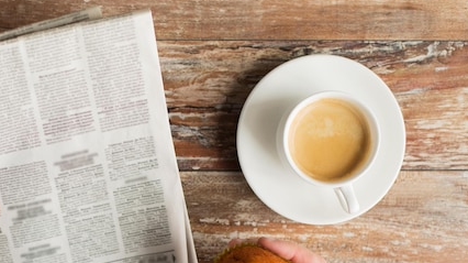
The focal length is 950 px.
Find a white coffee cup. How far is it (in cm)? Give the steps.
Location: (330, 142)
Edges: (310, 96), (358, 210)
Size in the image = √((358 - 310)² + (210 - 96)²) = 124 px
Actual size ≈ 10.7 cm
Distance from the camera = focal length × actual size / size in the image = 950 × 10.7 / 124 = 82.0 cm
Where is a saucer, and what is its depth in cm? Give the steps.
Location: (270, 116)
Edges: (268, 206), (365, 67)
Size in the image = √((365 - 268)² + (206 - 67)²) = 169 px
Actual size ≈ 14.8 cm
Distance from the camera = focal length × actual size / size in the image = 950 × 14.8 / 169 = 83.2 cm
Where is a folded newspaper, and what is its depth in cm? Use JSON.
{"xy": [56, 176], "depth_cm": 84.5}
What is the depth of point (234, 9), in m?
0.854
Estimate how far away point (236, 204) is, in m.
0.873
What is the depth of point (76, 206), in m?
0.854
